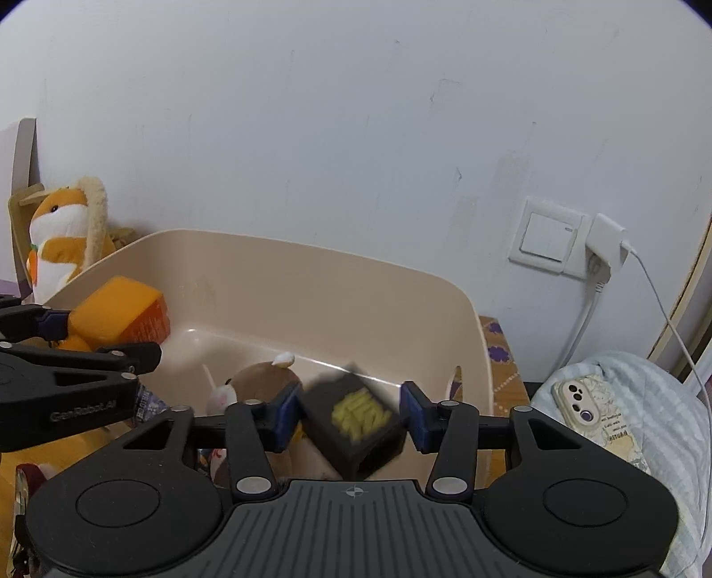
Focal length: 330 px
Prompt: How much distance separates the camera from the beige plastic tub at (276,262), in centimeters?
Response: Approx. 27.6 centimeters

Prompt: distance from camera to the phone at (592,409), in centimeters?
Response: Approx. 29.0 centimeters

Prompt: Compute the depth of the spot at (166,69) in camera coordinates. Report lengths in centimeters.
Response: Approx. 27.5 centimeters

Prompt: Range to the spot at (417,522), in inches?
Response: Approx. 1.9 inches

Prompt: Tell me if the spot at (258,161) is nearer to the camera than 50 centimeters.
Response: Yes

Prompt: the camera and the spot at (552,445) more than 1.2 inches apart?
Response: Yes

